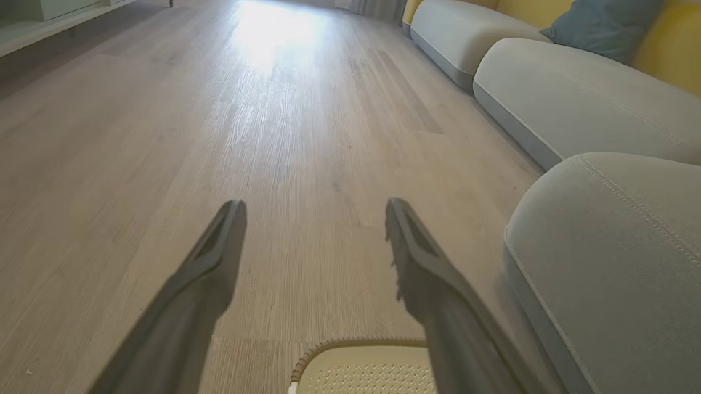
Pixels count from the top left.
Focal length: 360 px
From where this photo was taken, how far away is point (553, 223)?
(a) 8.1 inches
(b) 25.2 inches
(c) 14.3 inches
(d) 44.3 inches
b
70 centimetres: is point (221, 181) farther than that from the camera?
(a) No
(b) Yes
b
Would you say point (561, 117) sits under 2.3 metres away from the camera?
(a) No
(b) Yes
b
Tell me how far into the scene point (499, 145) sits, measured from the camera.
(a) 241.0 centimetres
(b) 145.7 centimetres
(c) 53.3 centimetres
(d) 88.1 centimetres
b
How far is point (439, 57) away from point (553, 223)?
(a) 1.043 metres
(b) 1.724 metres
b
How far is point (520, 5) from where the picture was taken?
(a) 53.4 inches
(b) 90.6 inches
b
